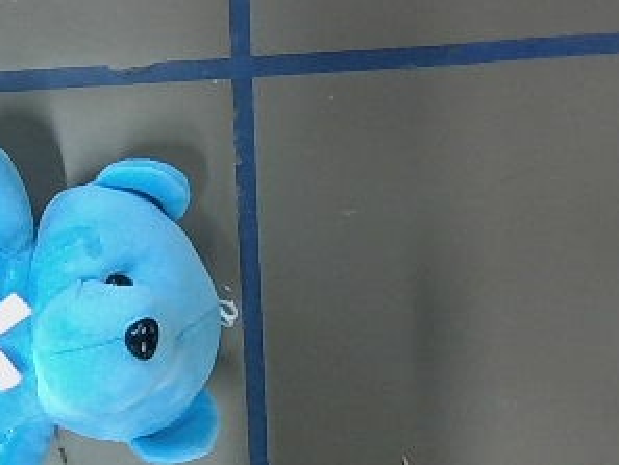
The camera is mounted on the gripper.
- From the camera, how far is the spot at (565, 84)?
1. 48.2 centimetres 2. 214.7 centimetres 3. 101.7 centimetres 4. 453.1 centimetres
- 1.
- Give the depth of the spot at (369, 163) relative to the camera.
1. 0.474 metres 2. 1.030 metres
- 1.
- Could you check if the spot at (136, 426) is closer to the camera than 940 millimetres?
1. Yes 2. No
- 1.
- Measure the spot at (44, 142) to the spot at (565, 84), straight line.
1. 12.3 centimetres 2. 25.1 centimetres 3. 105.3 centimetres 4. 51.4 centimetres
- 2.
